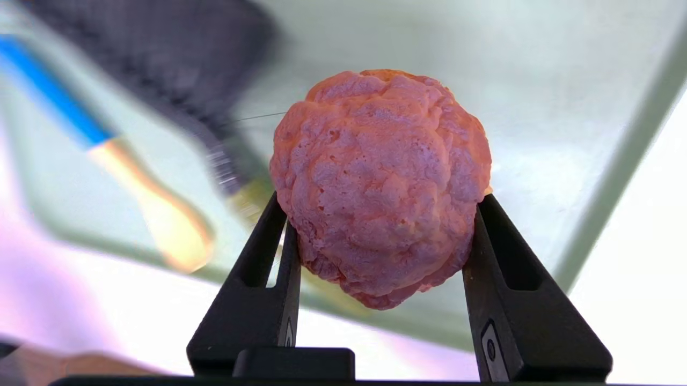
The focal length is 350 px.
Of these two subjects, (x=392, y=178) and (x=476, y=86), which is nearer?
(x=392, y=178)

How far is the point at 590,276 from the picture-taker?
0.664 ft

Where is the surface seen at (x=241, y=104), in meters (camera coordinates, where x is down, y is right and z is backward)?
(-0.053, -0.061, -0.203)

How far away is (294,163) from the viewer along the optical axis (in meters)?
0.097

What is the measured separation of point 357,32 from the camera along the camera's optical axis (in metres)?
0.176

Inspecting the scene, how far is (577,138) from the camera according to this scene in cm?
17.5

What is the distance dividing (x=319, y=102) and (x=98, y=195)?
0.231m

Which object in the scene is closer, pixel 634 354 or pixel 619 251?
pixel 619 251

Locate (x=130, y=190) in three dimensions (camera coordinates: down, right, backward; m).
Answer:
(-0.003, -0.154, -0.246)

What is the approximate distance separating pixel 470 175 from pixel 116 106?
0.740 feet

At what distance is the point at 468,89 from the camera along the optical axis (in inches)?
6.92

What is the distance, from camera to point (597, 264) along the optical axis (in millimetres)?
198

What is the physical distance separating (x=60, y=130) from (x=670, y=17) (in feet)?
1.141

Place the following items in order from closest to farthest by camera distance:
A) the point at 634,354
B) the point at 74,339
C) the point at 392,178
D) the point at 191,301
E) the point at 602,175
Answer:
the point at 392,178 < the point at 602,175 < the point at 634,354 < the point at 191,301 < the point at 74,339

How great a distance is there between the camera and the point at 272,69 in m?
0.192

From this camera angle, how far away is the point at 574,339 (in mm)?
71

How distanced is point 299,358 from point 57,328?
394 millimetres

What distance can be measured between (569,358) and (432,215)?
42mm

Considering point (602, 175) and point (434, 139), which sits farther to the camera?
point (602, 175)

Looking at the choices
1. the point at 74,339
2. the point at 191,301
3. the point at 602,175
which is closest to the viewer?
the point at 602,175

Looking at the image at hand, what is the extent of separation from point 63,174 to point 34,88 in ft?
0.230

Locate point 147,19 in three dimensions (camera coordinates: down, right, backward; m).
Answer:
(-0.078, -0.087, -0.152)

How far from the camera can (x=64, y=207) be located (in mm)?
266
